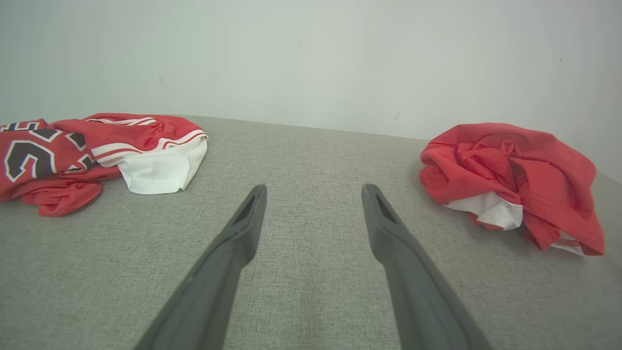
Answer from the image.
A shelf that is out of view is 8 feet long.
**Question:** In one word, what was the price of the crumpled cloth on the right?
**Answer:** Unknown

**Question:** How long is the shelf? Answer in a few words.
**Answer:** 8 feet

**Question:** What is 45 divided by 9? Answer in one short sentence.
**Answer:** 45 divided by 9 is 5.

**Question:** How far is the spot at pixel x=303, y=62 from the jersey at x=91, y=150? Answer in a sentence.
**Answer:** The 3D distance between the spot at pixel x=303, y=62 and the jersey at x=91, y=150 comes to 460 mm.

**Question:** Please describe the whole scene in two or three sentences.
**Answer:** Two crumpled red and white pieces of clothing lie on a gray surface, one on the left and one on the right. A plain pale wall is behind them. Two dark gripper fingers reach in from the bottom of the view.

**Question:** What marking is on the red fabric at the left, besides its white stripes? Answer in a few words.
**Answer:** Black lettering outlined in white

